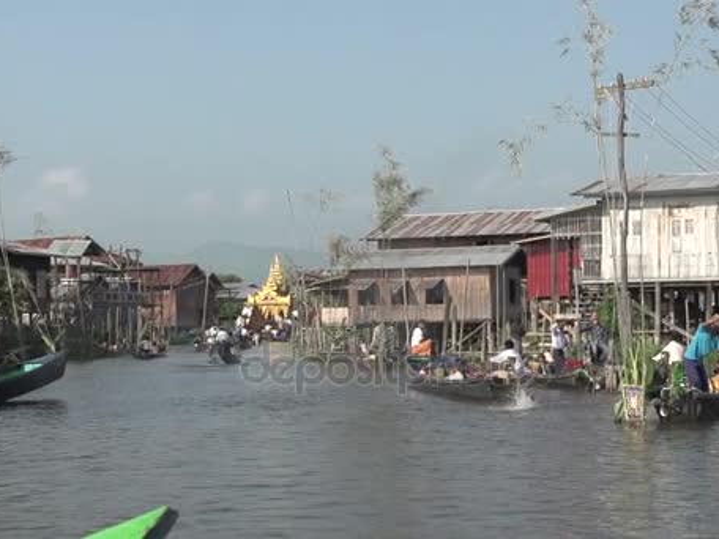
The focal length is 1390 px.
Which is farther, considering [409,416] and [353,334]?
[353,334]

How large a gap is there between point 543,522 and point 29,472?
712 centimetres

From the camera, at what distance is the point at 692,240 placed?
3818cm

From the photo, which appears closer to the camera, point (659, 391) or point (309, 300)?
point (659, 391)

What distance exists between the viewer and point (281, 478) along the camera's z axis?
52.9 feet

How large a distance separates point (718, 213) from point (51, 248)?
30.2 metres

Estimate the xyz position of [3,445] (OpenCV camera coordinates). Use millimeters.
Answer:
(-5108, 2527, 20124)

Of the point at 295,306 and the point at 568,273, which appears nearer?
the point at 568,273

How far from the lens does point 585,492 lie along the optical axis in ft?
47.4

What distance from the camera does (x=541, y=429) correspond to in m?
21.3

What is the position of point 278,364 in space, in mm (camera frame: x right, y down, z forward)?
(-2591, 3046, 44489)

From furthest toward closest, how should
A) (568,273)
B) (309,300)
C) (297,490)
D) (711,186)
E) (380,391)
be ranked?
1. (309,300)
2. (568,273)
3. (711,186)
4. (380,391)
5. (297,490)

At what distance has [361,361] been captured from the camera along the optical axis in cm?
4073

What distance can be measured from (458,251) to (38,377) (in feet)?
76.4

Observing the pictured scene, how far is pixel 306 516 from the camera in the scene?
13408 mm

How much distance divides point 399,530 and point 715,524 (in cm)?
287

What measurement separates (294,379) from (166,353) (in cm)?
2261

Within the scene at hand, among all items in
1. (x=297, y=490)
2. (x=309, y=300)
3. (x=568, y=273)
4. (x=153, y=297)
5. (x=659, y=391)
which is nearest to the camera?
(x=297, y=490)

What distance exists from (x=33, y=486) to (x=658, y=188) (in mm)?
26576

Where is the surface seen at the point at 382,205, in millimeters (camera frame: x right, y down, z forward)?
(853, -2382, 51870)

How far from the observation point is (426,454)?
18.2m

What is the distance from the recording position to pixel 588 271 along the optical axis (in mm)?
40931

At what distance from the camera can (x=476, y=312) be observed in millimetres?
46445
